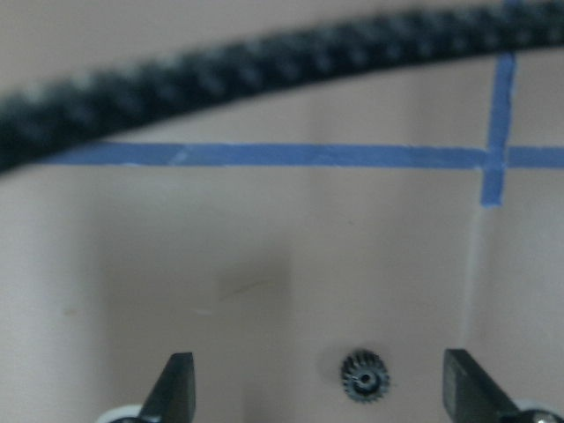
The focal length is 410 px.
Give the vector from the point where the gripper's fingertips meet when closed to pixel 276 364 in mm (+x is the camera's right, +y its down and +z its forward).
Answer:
(-16, 15, 35)

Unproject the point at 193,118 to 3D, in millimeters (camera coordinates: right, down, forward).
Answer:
(-39, -41, 177)

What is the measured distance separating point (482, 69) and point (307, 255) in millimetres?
111

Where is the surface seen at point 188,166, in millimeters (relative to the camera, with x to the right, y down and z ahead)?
(-42, -21, 180)

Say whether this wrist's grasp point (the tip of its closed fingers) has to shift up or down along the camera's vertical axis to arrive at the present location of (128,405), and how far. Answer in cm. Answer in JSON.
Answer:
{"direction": "down", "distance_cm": 3.6}

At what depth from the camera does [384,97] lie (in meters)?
0.178

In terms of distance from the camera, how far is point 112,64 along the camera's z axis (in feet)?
0.568

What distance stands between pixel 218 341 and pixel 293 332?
0.117 feet

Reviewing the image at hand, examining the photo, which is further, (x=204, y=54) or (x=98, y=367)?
(x=98, y=367)

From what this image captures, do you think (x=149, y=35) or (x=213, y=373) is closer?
(x=149, y=35)

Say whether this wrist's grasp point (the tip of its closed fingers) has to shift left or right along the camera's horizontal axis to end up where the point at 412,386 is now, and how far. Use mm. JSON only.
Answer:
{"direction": "right", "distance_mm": 50}

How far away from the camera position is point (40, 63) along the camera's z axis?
173 millimetres

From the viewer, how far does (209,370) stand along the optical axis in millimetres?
195

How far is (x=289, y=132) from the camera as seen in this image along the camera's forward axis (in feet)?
0.587

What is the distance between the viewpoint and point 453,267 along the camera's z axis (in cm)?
19.0

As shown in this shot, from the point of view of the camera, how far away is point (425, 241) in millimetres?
187

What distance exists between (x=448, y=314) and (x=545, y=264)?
0.050 meters

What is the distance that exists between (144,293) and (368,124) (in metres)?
0.127

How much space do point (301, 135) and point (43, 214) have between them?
12.0cm

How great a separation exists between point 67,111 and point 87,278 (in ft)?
0.246

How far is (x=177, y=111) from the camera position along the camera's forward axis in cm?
17.7

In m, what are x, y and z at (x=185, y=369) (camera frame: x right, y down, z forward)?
(-0.032, 0.051, 0.134)

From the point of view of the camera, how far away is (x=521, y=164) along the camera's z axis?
0.600ft

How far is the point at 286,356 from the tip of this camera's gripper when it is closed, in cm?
3.8
